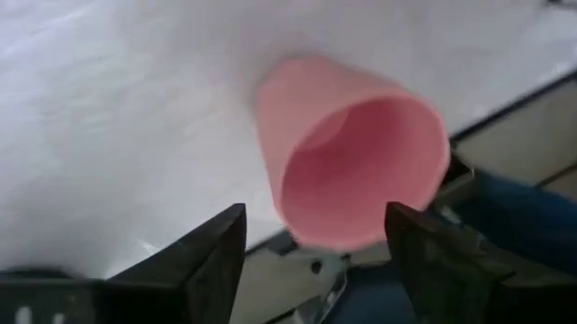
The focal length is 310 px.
So how far is the spot at pixel (212, 106) from the spot at pixel (457, 163), in cm? Return JSON. Answer: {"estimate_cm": 19.6}
The spot at pixel (560, 37) or the spot at pixel (212, 106), which one's closer? Return JSON. Answer: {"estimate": "spot at pixel (212, 106)"}
Need the closer of the spot at pixel (205, 232) and the spot at pixel (506, 20) to the camera. Return JSON. Answer: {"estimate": "spot at pixel (205, 232)"}
What's the depth of the spot at pixel (423, 64) in this frame, in cm? Return JSON. Answer: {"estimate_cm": 22.8}
Is the spot at pixel (457, 163) nearer to the camera than the spot at pixel (124, 295), or the other way round? Return JSON. Answer: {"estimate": "spot at pixel (124, 295)"}
